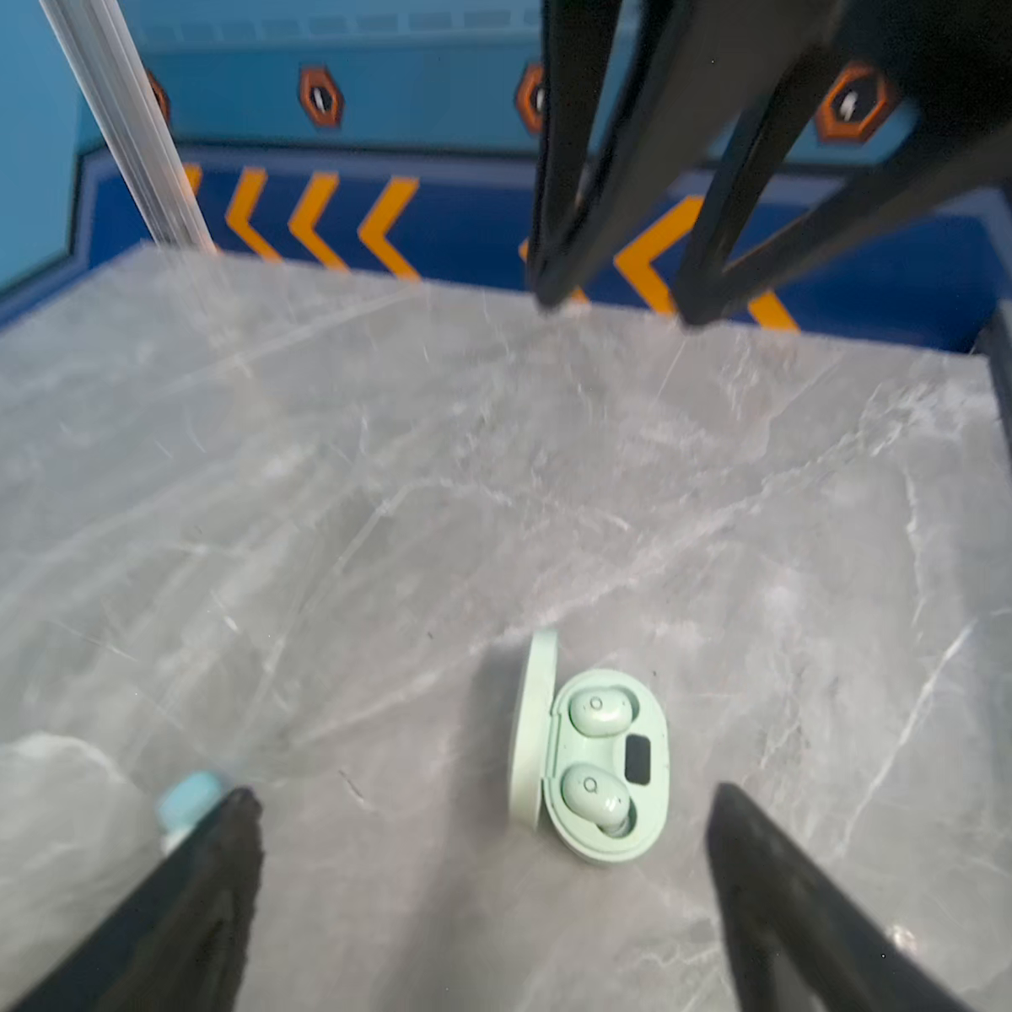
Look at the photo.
Query: With the gripper opened to 10 cm, will the charging case at (546,746) fit between the fingers?
Result: yes
Query: From the camera, how far is the charging case at (546,746) (centimetres)?
Result: 18.1 cm
